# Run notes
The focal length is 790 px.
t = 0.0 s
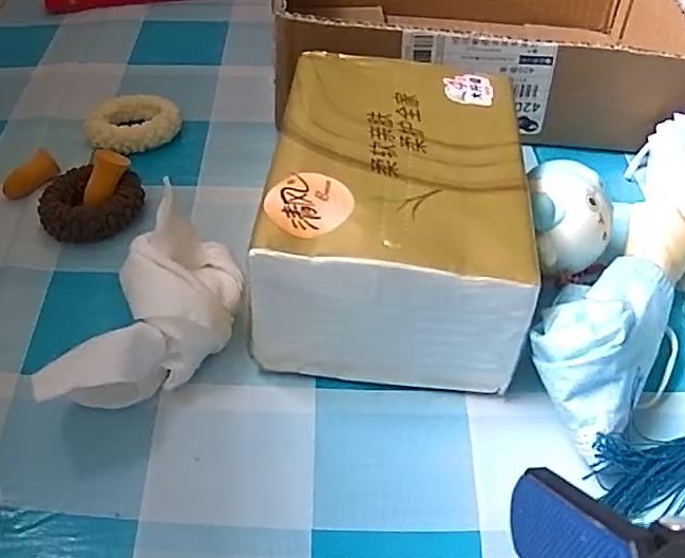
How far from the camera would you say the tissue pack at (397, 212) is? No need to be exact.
It's roughly 26 cm from the lens.
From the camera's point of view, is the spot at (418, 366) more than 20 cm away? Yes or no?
Yes
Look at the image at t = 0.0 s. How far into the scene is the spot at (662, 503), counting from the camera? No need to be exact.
Maybe 25 cm.
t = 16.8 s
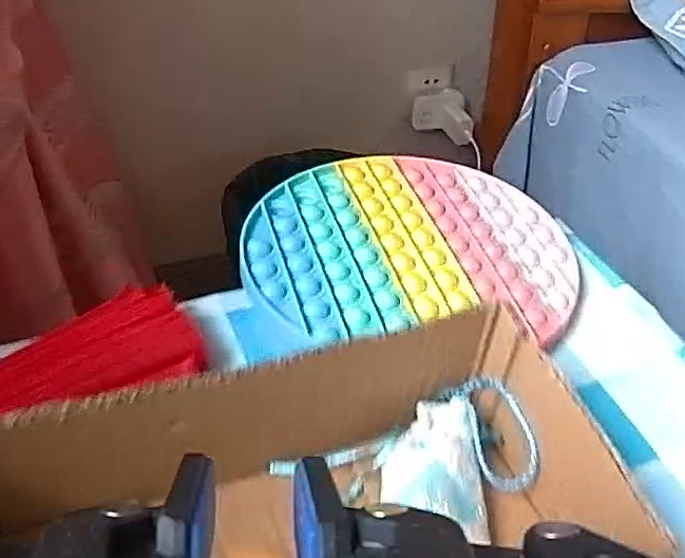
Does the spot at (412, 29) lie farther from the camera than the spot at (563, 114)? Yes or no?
Yes
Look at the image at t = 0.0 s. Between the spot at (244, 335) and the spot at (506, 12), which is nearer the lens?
The closer one is the spot at (244, 335).
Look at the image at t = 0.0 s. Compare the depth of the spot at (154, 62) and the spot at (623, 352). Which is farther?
Probably the spot at (154, 62).
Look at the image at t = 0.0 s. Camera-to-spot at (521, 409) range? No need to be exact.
It's 28 cm away.
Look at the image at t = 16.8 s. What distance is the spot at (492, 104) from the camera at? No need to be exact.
Around 115 cm.
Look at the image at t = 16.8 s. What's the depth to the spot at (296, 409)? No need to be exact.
Maybe 31 cm.
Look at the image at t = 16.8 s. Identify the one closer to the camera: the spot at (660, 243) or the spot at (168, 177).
That's the spot at (660, 243).
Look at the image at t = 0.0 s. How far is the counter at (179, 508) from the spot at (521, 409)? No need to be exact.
approx 13 cm
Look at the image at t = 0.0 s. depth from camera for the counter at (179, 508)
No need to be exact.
Looks like 25 cm.
